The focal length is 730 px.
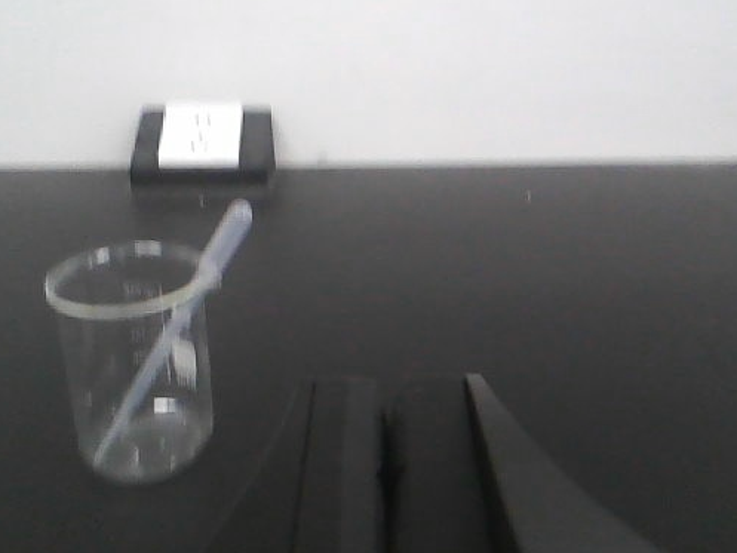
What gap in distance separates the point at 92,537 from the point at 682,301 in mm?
428

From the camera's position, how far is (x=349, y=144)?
87.9 cm

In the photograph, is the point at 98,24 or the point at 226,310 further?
the point at 98,24

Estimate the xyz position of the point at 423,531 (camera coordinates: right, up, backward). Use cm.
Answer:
(0.6, -2.9, -8.5)

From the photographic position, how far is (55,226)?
701 mm

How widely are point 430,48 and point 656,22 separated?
26.2cm

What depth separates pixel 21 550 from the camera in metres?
0.335

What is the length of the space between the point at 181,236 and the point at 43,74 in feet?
1.035

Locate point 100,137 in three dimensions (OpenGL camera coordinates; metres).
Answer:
(-0.317, 0.165, -0.866)

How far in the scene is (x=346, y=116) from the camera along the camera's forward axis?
863 mm

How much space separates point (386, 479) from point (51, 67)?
859 mm

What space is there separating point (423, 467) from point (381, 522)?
0.042ft

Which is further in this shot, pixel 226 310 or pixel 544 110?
pixel 544 110

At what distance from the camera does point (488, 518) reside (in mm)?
87

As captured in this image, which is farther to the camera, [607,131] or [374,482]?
[607,131]

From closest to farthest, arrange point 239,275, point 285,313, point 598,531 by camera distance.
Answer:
point 598,531 → point 285,313 → point 239,275

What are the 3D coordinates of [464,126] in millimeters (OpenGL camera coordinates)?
(117, 182, -872)

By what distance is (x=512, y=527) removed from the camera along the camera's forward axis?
0.077 meters

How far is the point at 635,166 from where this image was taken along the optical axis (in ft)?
2.846

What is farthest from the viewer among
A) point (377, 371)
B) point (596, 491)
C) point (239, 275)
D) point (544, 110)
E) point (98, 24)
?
point (544, 110)

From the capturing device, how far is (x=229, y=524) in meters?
0.083

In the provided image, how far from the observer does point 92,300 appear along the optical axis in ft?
1.244
